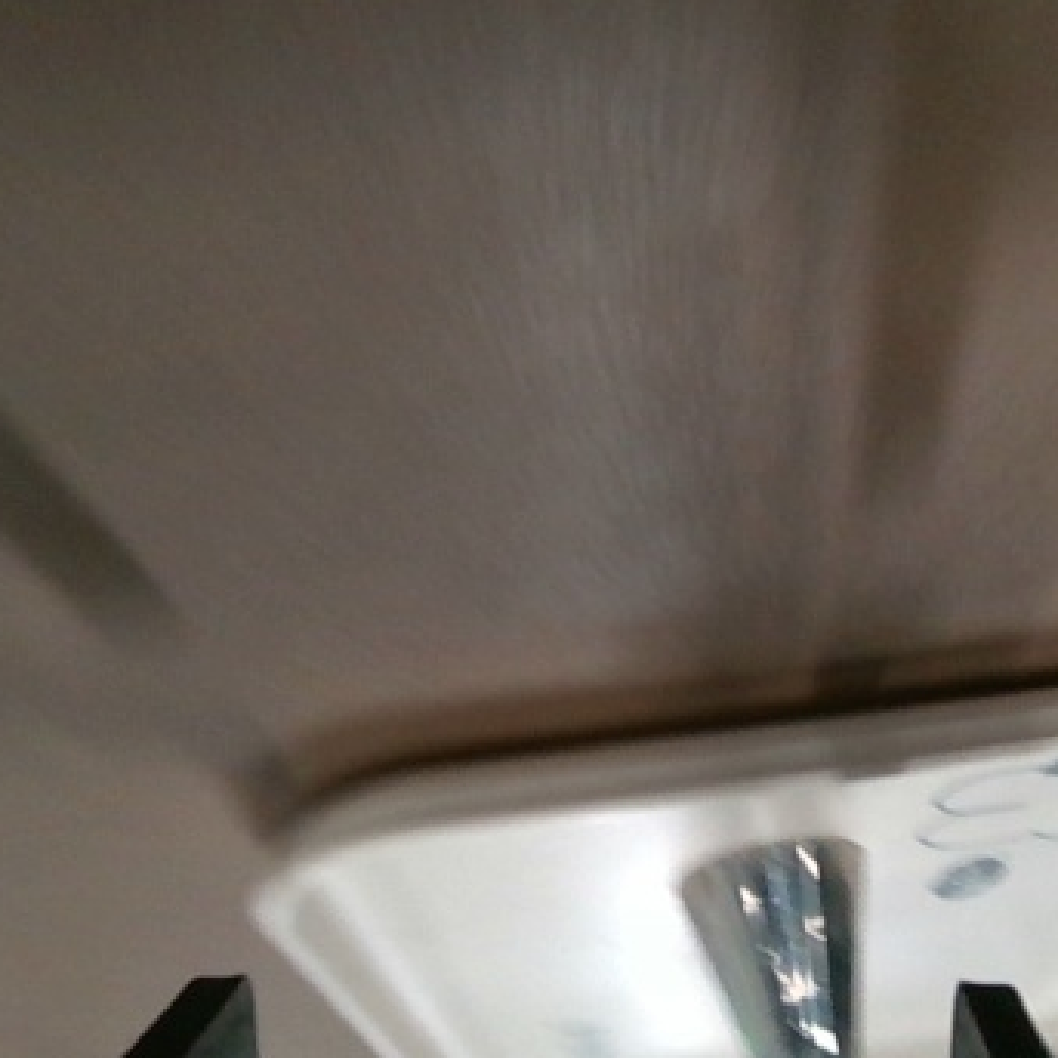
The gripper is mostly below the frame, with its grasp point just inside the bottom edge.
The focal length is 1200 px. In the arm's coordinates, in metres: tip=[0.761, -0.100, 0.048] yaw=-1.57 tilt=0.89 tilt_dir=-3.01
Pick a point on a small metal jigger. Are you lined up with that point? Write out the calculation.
Small metal jigger: pixel (769, 905)
Going straight down, the gripper lands at: (565, 787)
Gap right in the picture ≈ 0.036 m
Gap up in the picture ≈ -0.069 m
Picture right, in the arm's axes = (cos(yaw), sin(yaw)) = (cos(-1.57), sin(-1.57)) = (0.001, -1.000)
Picture up, in the arm's axes = (-sin(yaw), cos(yaw)) = (1.000, 0.001)
Move = gap right × picture right + gap up × picture up = 0.036 × (0.001, -1.000) + (-0.069) × (1.000, 0.001) = (-0.069, -0.036) m
Goal = tip + move = (0.761, -0.100) + (-0.069, -0.036) = (0.692, -0.136) m
Distance to move = √((-0.069)² + (-0.036)²) = 0.078 m
Lined up (within 0.02 m)? 0.078 ≥ 0.02, so no
